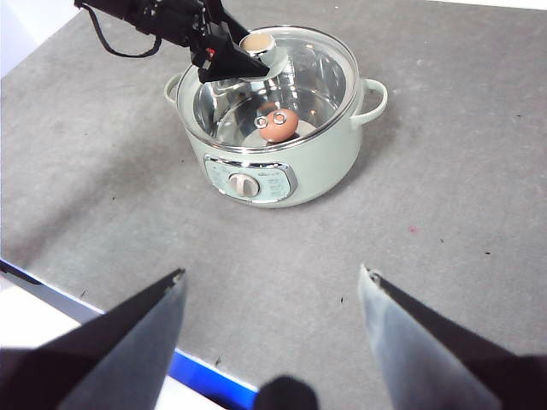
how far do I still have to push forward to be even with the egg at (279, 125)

0.424 metres

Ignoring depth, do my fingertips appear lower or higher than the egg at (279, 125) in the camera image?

lower

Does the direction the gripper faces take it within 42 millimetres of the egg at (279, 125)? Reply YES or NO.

YES

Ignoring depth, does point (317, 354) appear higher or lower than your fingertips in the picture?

lower

